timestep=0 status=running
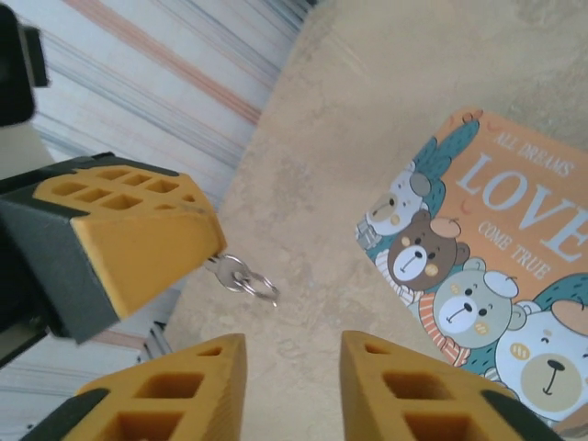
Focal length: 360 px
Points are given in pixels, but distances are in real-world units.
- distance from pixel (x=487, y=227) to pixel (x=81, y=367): 29.1 inches.
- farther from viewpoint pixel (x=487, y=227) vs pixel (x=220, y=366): Pixel (x=487, y=227).
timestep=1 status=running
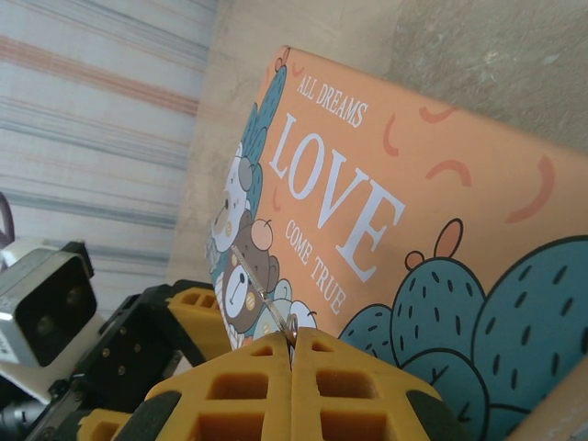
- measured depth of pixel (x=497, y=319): 2.7 inches.
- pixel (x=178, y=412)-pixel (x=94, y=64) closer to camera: Pixel (x=178, y=412).
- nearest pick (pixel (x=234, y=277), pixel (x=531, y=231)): Pixel (x=531, y=231).
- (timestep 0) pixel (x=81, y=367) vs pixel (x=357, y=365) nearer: Pixel (x=357, y=365).
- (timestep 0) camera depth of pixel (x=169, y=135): 27.3 inches.
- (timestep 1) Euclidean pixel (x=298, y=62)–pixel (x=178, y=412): 5.5 inches.
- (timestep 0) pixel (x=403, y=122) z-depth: 15.9 inches.
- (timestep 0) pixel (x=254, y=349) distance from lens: 17.9 inches.
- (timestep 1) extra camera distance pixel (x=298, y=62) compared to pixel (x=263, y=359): 3.2 inches.
